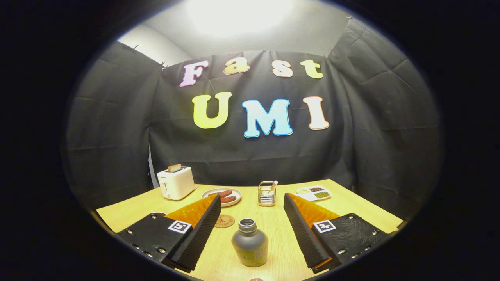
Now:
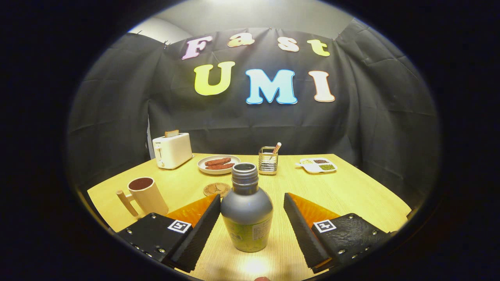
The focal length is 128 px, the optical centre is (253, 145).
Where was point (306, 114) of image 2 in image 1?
[301, 143]
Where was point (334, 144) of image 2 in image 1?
[331, 169]
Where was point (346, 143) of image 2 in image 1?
[342, 165]
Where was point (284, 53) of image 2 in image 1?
[278, 79]
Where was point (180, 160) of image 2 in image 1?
[184, 193]
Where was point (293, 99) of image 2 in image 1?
[288, 130]
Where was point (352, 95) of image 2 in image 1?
[346, 118]
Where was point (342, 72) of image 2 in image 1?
[335, 94]
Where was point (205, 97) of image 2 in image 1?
[205, 130]
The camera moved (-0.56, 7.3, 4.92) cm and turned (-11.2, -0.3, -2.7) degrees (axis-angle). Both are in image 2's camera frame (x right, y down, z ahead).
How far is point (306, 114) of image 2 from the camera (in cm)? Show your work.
In image 1: (301, 143)
Lens distortion: too large to triangulate
Depth ≈ 74.5 cm
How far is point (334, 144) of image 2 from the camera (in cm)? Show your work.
In image 1: (331, 169)
Lens distortion: too large to triangulate
Depth ≈ 73.1 cm
